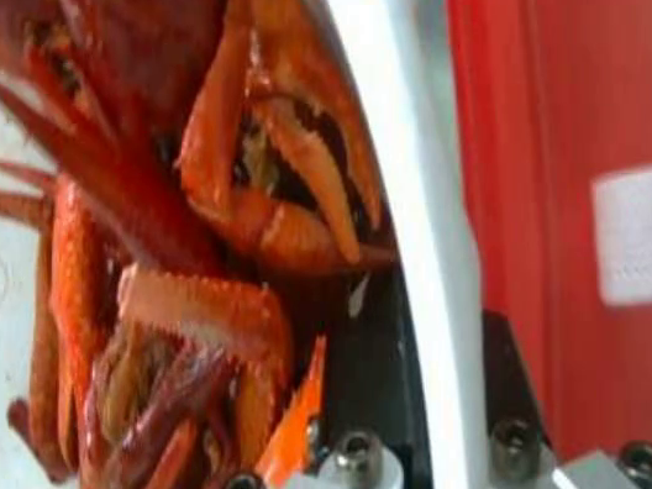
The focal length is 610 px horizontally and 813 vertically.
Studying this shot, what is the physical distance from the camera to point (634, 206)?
0.569ft

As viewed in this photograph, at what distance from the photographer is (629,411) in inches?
7.18

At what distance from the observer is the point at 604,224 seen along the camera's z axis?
0.176 m

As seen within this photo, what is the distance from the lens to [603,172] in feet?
0.588

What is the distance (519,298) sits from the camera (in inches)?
6.58
